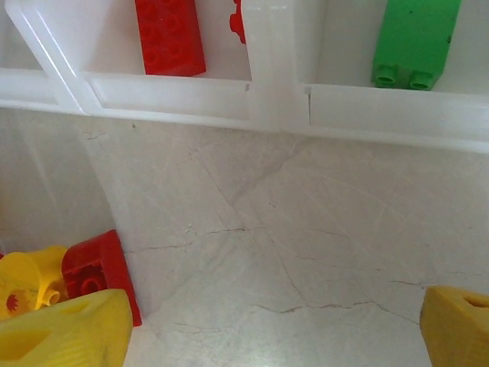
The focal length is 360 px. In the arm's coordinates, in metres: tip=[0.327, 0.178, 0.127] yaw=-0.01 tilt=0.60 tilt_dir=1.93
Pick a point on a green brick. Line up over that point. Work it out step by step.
Green brick: pixel (418, 25)
Where the gripper would land: (322, 254)
Error right in the image ≈ 0.051 m
Error up in the image ≈ 0.109 m
Image right, in the arm's axes = (cos(yaw), sin(yaw)) = (cos(-0.01), sin(-0.01)) = (1.000, -0.010)
Image up, in the arm's axes = (-sin(yaw), cos(yaw)) = (0.010, 1.000)
Move = error right × image right + error up × image up = 0.051 × (1.000, -0.010) + 0.109 × (0.010, 1.000) = (0.052, 0.108) m
New position = tip + move = (0.327, 0.178) + (0.052, 0.108) = (0.379, 0.286) m
Length of the move = √(0.052² + 0.108²) = 0.120 m
Lined up to begin with (within 0.02 m)? 0.120 ≥ 0.02, so no
